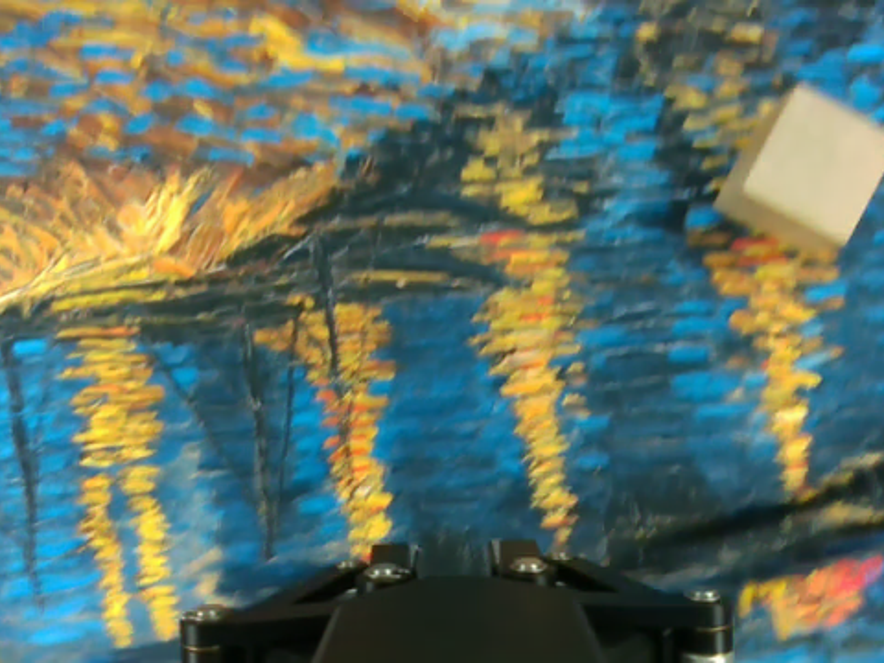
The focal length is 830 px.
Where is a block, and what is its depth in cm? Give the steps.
Location: (816, 155)
Endpoints: (773, 235), (843, 105)
Apparent size = √((843 − 773)² + (235 − 105)²) = 148 px
Physical size ≈ 7.4 cm
Distance from the camera = focal length × physical size / apparent size = 830 × 7.4 / 148 = 41.5 cm
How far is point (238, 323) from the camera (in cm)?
50.1
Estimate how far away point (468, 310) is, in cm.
49.2
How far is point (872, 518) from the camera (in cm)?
46.7
